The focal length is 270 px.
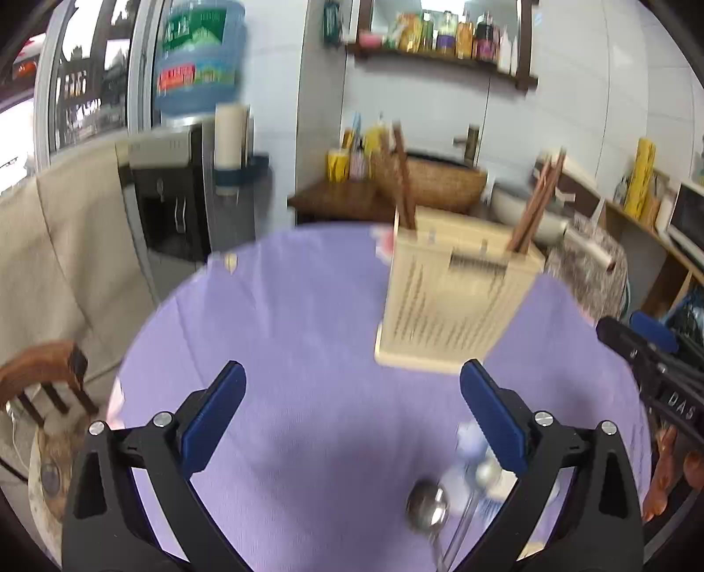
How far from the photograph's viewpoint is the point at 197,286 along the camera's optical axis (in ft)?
1.205

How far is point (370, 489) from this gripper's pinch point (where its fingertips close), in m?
0.144

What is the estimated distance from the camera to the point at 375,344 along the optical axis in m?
0.318

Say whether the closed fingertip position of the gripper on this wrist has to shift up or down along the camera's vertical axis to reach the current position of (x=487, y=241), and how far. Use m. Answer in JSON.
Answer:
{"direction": "up", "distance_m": 0.081}

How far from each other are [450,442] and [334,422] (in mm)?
114

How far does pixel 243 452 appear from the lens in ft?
0.628

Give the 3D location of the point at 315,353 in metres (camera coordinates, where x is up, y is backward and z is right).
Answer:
(-0.078, -0.298, -0.041)

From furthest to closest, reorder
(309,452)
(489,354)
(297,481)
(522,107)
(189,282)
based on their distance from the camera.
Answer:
1. (522,107)
2. (189,282)
3. (489,354)
4. (309,452)
5. (297,481)

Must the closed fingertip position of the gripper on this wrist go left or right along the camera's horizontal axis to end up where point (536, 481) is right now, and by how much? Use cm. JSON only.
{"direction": "right", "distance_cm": 4.4}

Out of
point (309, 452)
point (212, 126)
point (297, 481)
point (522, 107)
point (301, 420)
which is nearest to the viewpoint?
point (297, 481)

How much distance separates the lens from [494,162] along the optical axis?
0.927m

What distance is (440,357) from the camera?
0.283 metres

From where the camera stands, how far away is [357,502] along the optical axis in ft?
0.547

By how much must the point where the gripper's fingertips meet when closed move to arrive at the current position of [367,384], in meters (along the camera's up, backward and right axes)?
(-0.070, -0.139, 0.017)

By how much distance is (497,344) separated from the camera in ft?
1.068

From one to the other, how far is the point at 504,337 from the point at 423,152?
33.28 inches

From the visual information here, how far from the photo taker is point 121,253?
0.656 metres

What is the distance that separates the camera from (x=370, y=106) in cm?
94.4

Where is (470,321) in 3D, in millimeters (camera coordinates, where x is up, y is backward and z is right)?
(-36, -245, 115)

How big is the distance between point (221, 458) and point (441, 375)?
0.244 metres

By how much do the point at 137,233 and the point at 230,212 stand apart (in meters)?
0.368

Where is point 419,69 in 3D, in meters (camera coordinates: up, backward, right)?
(0.860, -0.802, 0.268)

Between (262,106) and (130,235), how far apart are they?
610 millimetres

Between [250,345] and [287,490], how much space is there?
6.77 inches

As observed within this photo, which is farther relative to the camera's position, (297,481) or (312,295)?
(312,295)

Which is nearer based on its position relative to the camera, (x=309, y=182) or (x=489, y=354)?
(x=489, y=354)

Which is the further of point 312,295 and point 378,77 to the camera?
point 378,77
